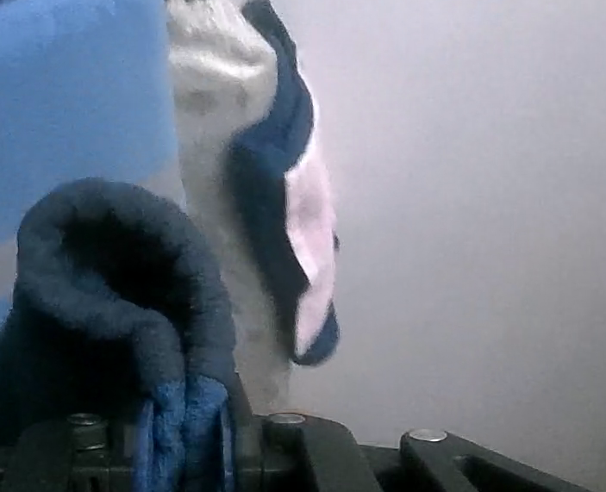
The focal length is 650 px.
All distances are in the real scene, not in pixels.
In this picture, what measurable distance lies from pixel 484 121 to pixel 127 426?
3.033 feet

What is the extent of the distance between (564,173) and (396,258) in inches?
13.40

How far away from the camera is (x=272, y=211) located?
649mm

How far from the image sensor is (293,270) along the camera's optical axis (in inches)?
27.73

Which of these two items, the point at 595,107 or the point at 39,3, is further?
the point at 595,107

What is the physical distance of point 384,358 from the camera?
117.2cm

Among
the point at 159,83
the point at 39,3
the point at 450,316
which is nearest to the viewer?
the point at 39,3

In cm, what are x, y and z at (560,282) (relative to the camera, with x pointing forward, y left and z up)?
(121.7, -52.3, -7.1)

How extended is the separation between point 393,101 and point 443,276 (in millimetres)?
354

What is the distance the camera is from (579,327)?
134.0 centimetres

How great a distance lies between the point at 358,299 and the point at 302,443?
3.215ft

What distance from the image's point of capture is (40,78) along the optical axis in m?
0.398

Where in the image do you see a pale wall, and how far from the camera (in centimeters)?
(575, 14), 88.3 centimeters

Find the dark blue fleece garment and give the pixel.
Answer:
(127, 272)

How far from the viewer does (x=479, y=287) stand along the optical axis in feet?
3.749

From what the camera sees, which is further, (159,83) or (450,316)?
(450,316)

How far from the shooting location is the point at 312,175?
65.3 cm

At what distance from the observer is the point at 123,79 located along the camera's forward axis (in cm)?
44.4

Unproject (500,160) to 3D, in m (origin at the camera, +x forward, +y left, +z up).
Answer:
(0.994, -0.321, 0.135)
